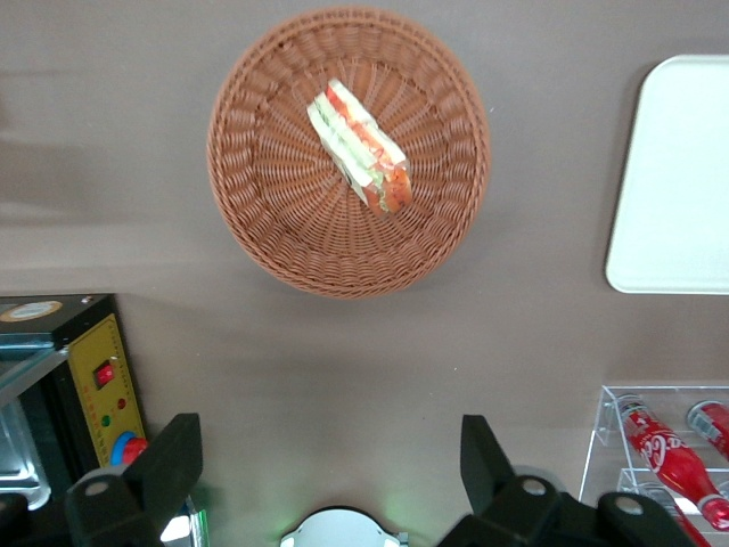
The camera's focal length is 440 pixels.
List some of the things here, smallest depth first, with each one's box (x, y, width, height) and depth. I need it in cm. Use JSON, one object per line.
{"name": "wrapped sandwich", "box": [308, 80, 104, 137], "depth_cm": 39.0}
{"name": "black and yellow machine", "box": [0, 294, 147, 214], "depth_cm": 48.2}
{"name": "red soda can", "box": [616, 394, 113, 137], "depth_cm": 49.6}
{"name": "brown wicker basket", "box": [207, 7, 283, 292], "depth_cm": 51.2}
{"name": "white tray", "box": [606, 56, 123, 238], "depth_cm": 52.6}
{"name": "clear acrylic organizer", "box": [580, 386, 149, 161], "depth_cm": 64.1}

